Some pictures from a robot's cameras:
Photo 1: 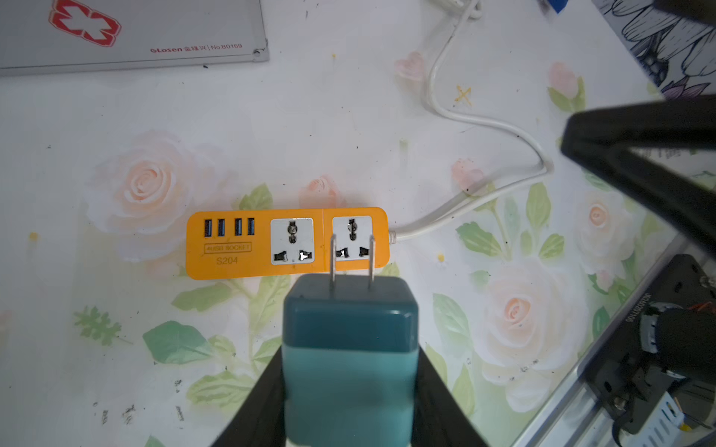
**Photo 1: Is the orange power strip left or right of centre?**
left

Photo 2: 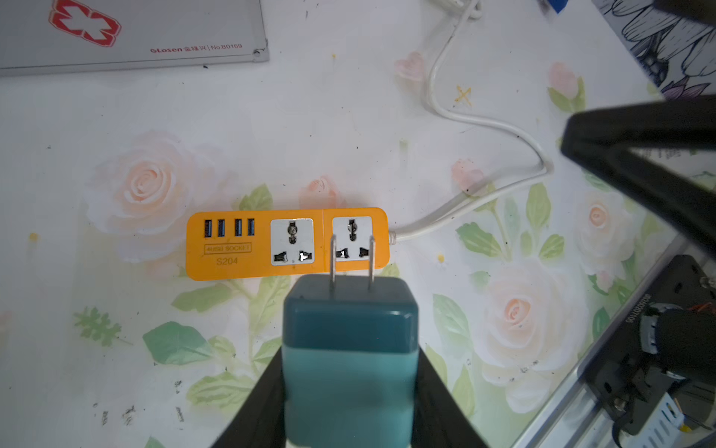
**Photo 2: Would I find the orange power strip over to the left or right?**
left

